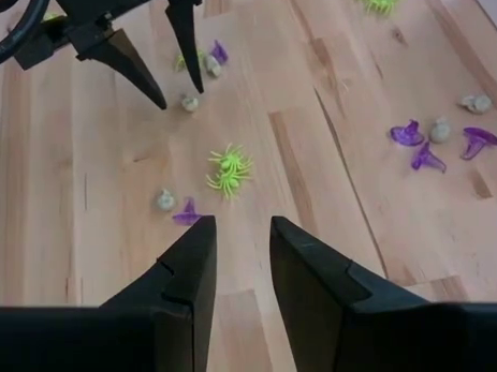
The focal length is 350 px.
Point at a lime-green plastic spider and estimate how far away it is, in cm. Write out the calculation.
Location: (232, 161)
Opposite edges: (213, 155), (250, 161)
Span in pixels = √((250 - 213)² + (161 - 155)²) = 37 px
Real span ≈ 3.1 cm
Distance from the camera = focal length · real span / span in pixels = 350 · 3.1 / 37 = 29.3 cm
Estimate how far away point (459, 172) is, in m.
0.247
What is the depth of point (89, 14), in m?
0.237
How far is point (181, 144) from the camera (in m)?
0.297
